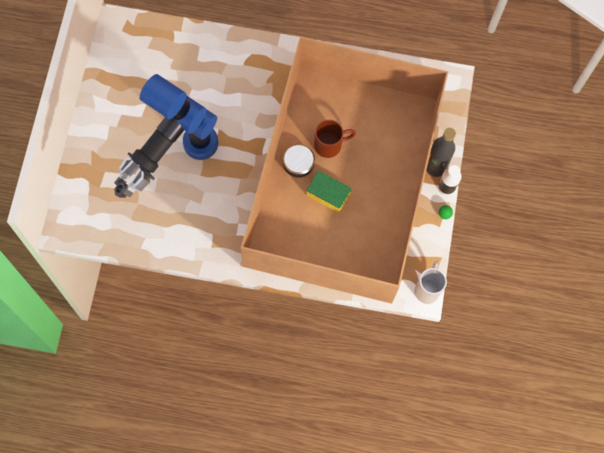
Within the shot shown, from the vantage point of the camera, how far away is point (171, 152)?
284.6 cm

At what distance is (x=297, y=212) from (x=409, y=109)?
16.97 inches

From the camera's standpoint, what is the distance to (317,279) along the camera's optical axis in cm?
269.1

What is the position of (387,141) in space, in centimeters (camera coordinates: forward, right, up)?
(287.0, 23.3, 23.1)

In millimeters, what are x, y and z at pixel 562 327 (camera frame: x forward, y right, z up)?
(3552, 877, -339)

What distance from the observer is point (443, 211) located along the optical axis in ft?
9.111

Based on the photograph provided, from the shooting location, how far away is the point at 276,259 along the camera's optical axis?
2607 mm

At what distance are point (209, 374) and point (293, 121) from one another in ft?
3.318

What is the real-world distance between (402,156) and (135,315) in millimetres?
1169

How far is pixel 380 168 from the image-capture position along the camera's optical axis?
2845mm

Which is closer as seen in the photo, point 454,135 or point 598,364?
point 454,135

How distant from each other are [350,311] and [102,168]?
43.18 inches

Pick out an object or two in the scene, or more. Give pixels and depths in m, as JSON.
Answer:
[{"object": "sponge", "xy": [328, 191], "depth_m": 2.781}, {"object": "mug", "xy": [330, 138], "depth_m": 2.863}]

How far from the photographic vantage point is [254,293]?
3558 mm

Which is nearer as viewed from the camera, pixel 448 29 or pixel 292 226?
pixel 292 226

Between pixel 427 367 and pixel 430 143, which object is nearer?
pixel 430 143

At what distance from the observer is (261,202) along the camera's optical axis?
279.5 cm

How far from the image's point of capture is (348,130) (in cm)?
279.3
